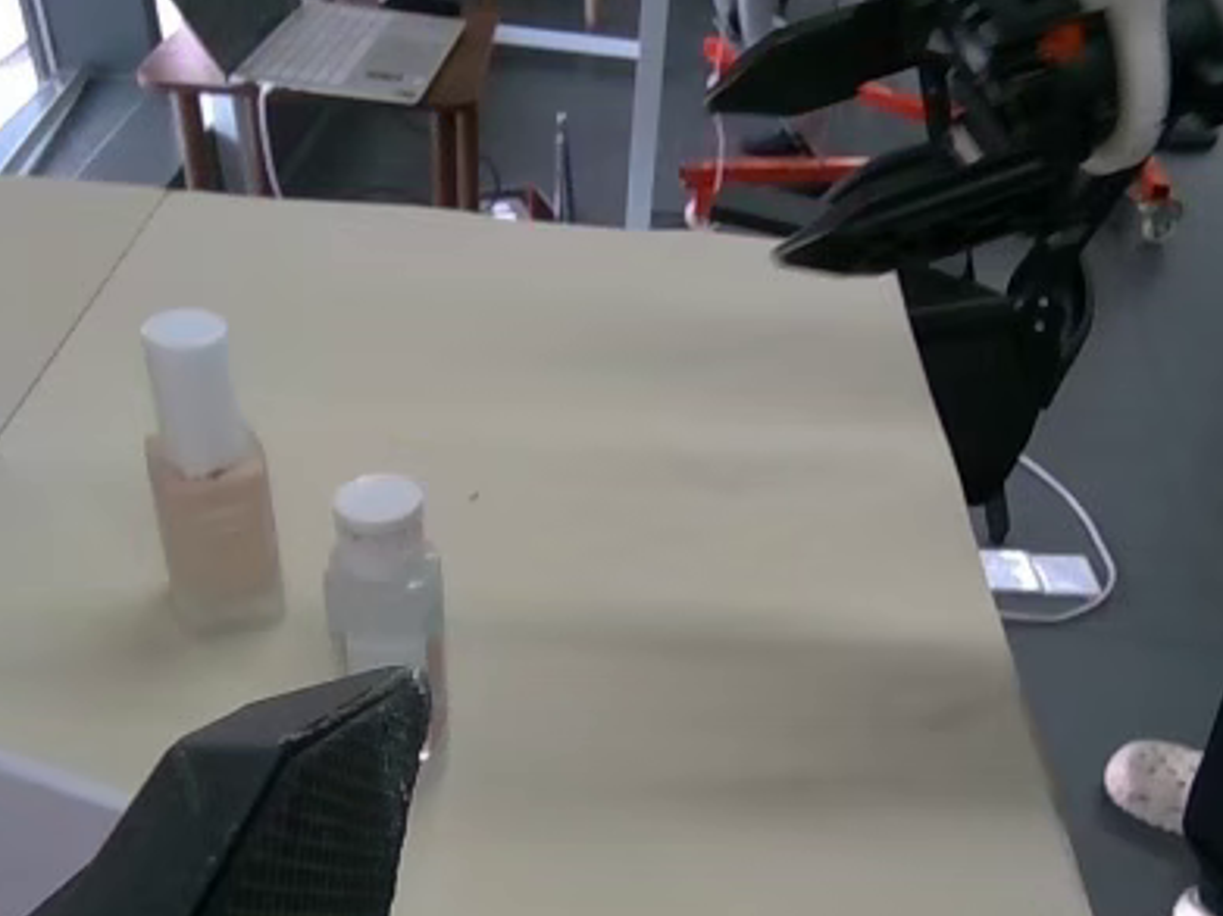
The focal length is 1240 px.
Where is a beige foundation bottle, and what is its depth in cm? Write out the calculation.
Position in the image: (204, 458)
Edges: (152, 479), (263, 458)
Size in pixels = sqrt((263 - 152)^2 + (479 - 458)^2) = 113 px
Actual size ≈ 3.3 cm
Distance = focal length * actual size / size in pixels = 1240 * 3.3 / 113 = 36.2 cm
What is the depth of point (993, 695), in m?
0.426
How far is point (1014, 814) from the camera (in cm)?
38.7
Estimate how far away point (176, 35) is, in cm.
134.9
